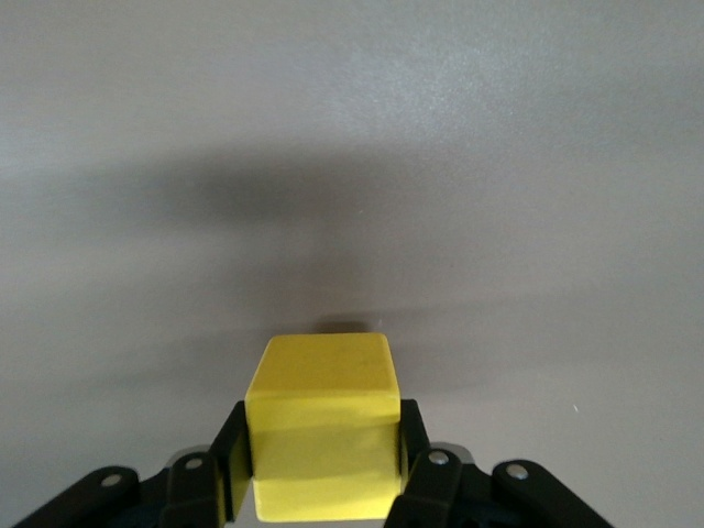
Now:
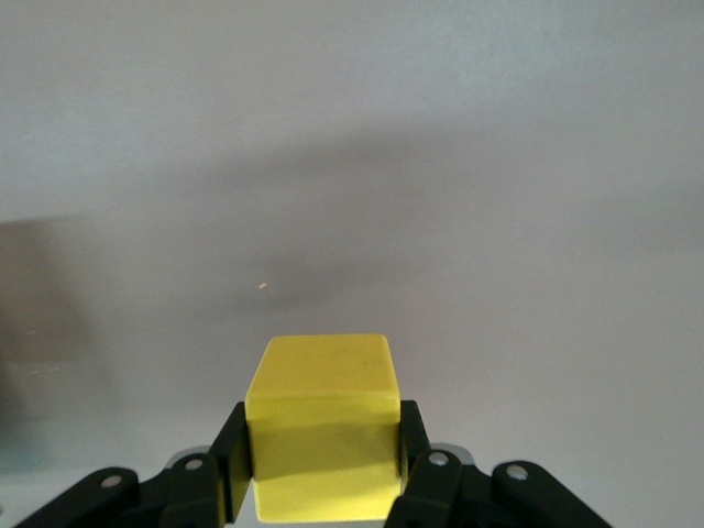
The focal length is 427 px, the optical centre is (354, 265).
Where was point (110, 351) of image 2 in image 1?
out of view
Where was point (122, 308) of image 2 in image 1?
out of view
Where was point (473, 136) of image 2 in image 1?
[374, 193]
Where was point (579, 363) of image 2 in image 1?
out of view
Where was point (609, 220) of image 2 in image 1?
[627, 356]
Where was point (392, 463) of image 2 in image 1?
moved
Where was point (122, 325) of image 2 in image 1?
out of view
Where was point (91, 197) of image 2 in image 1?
out of view
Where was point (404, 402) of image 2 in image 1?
on the gripper
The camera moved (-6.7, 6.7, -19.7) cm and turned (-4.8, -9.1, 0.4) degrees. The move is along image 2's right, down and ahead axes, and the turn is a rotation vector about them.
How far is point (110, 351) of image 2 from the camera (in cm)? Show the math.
Same point in image 1: out of view, so can't triangulate
Depth ≈ 51.0 cm
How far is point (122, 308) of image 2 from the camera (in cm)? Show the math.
Same point in image 1: out of view, so can't triangulate
Depth ≈ 48.5 cm
